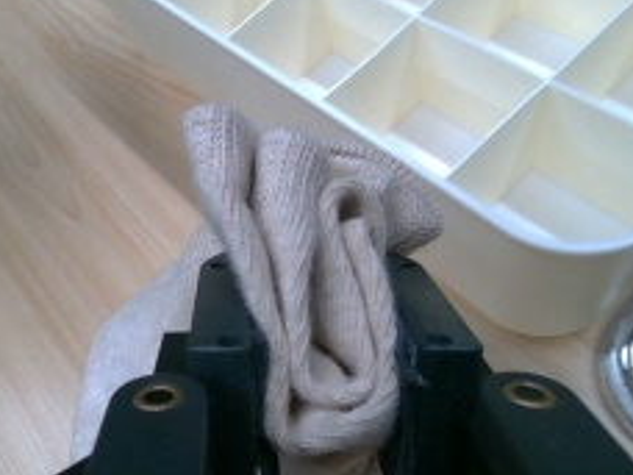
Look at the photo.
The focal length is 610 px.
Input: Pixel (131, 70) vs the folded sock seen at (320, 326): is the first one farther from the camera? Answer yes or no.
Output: yes
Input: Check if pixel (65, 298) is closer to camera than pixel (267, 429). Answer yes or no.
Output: no
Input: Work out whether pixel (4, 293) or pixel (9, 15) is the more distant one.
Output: pixel (9, 15)
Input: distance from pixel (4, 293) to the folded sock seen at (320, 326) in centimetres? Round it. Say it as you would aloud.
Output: twenty-four centimetres
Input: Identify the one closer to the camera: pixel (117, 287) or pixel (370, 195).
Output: pixel (370, 195)
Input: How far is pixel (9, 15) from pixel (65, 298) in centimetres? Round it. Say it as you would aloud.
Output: twenty-three centimetres
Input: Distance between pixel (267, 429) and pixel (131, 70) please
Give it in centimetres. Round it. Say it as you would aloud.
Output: thirty centimetres
